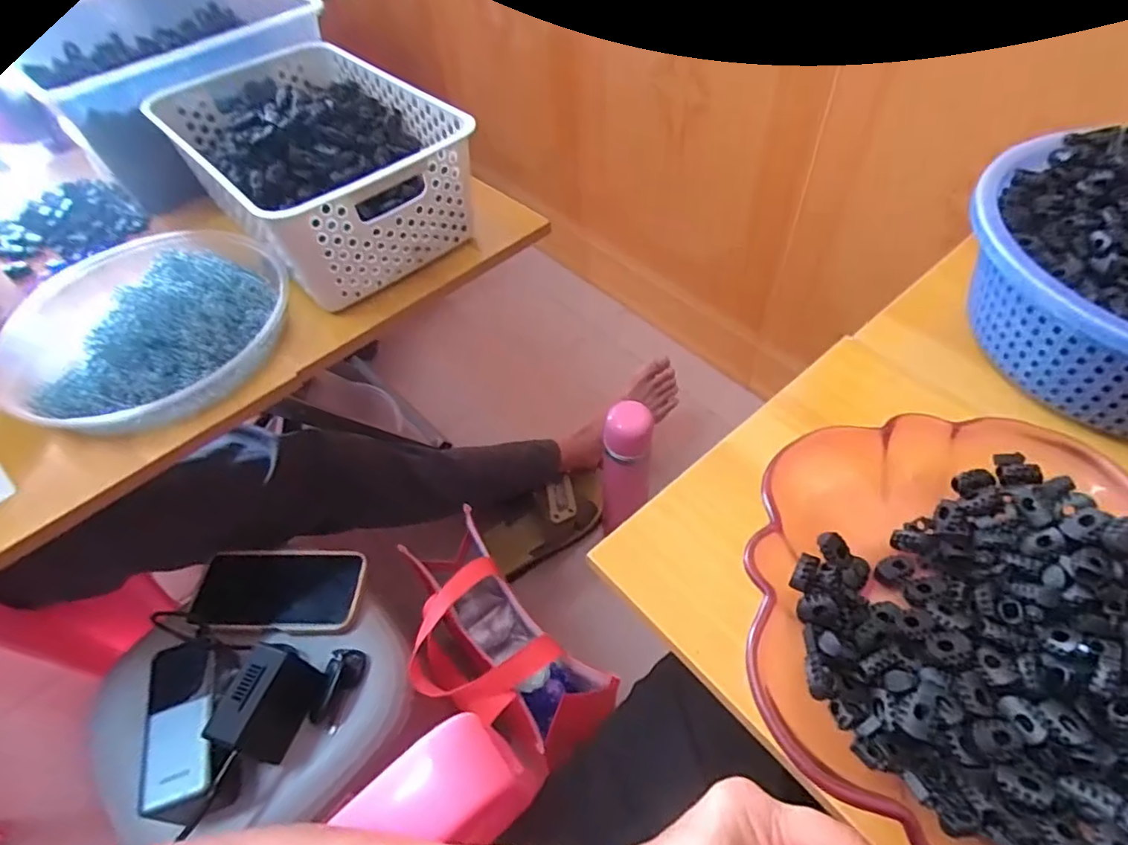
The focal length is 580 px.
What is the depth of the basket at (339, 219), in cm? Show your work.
Edge pixels: (141, 107), (470, 236)
Actual span ≈ 35.3 cm
Span in the image = √((470 - 141)² + (236 - 107)²) = 353 px
Distance from the camera = focal length × actual span / span in the image = 580 × 35.3 / 353 = 58.0 cm
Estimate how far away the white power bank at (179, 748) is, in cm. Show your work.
Edge pixels: (210, 695), (143, 816)
Actual span ≈ 11.0 cm
Span in the image = √((210 - 143)² + (816 - 695)²) = 138 px
Distance from the camera = focal length × actual span / span in the image = 580 × 11.0 / 138 = 46.2 cm
